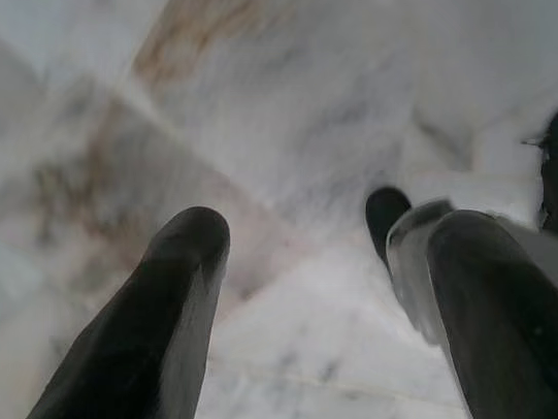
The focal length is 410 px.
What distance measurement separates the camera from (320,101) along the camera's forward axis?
1.908 ft

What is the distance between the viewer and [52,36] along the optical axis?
1.968 feet

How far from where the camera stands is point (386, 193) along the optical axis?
0.585m

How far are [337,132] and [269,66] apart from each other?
131 millimetres

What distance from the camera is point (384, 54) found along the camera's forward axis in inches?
22.26

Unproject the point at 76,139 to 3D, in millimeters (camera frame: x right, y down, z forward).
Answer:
(-297, -102, 623)

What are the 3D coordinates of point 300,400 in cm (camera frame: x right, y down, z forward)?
(3.5, 30.9, 65.5)

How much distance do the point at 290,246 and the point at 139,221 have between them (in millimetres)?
230

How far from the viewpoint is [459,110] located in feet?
1.870

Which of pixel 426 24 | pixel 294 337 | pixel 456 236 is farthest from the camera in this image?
pixel 294 337

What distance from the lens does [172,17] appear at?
1.910 ft

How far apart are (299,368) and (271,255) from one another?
190 millimetres

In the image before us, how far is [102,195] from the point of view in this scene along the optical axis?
63.3 cm

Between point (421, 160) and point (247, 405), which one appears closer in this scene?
point (421, 160)

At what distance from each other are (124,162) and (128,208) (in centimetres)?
6.9

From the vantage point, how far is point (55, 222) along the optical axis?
64.6 centimetres

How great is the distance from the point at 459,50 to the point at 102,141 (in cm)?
52.2

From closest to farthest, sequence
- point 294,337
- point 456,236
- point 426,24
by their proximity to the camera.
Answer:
point 456,236, point 426,24, point 294,337

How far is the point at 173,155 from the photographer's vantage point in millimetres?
612

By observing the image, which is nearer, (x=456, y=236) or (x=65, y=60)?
(x=456, y=236)

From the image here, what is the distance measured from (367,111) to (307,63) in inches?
4.19

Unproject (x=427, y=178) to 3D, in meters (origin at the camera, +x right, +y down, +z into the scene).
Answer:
(0.213, -0.044, 0.586)
